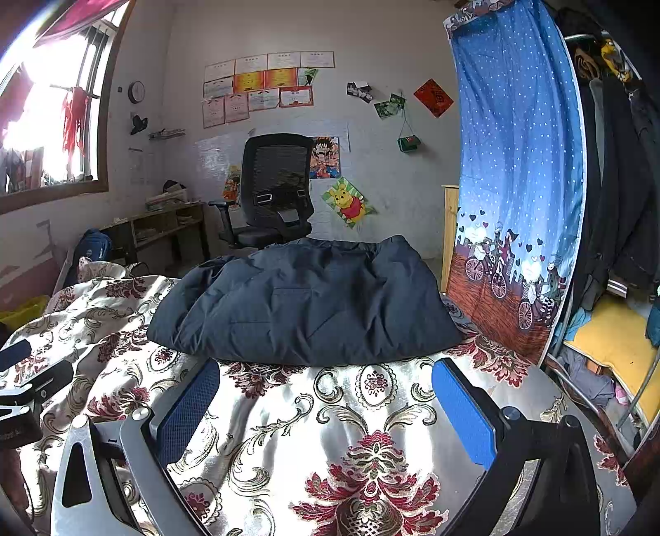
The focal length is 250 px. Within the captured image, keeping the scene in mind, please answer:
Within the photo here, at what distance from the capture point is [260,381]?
36.6 cm

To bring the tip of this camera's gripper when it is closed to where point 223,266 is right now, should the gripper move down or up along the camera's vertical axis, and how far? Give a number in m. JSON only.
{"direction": "up", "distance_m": 0.078}

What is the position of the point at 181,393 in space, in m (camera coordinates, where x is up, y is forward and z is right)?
(-0.040, 0.077, -0.054)

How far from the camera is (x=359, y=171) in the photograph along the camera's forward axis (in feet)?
6.270

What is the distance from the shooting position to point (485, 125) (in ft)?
2.325

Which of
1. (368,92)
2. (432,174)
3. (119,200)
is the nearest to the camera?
(119,200)

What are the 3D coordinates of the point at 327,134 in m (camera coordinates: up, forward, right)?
(1.224, 1.777, 0.009)

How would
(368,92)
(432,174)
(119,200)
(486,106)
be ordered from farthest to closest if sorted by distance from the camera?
(432,174), (368,92), (119,200), (486,106)

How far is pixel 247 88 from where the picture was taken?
153.6 centimetres

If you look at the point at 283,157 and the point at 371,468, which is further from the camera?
the point at 283,157

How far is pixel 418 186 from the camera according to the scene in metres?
1.990

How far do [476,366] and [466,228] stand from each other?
847 millimetres

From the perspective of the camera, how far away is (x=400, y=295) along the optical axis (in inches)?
14.21

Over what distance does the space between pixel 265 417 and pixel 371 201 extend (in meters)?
1.980

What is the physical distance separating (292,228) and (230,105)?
137.7cm

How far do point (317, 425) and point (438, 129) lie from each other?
7.977 ft

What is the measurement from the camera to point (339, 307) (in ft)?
1.156

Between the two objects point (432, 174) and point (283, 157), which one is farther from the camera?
point (432, 174)

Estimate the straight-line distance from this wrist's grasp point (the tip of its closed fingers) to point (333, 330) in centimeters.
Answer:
21.1

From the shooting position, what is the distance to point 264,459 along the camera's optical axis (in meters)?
0.240

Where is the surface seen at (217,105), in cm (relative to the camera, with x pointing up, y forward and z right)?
(150.1, 155.3, -90.1)

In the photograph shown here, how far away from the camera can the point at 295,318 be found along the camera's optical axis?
350 mm

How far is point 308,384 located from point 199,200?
2000mm

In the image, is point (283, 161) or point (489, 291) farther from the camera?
point (283, 161)

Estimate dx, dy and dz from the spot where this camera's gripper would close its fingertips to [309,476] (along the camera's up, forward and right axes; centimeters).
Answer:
(-16.7, 8.7, -1.9)

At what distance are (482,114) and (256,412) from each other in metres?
1.203

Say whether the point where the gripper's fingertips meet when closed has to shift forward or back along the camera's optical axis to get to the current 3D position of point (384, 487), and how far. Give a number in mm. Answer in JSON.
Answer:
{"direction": "forward", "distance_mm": 67}
